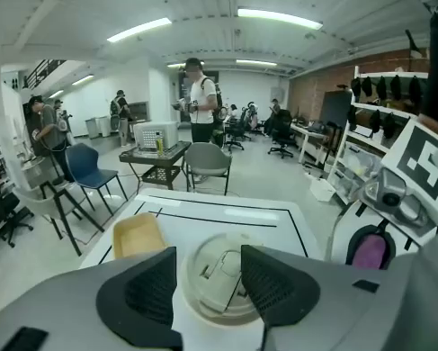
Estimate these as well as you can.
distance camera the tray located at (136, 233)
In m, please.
0.321

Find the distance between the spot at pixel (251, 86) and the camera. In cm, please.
537.9

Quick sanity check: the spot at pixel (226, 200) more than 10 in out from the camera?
yep

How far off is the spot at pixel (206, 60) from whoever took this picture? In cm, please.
414.9

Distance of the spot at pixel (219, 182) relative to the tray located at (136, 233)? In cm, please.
191.4

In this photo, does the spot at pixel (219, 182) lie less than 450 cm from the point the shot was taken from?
yep

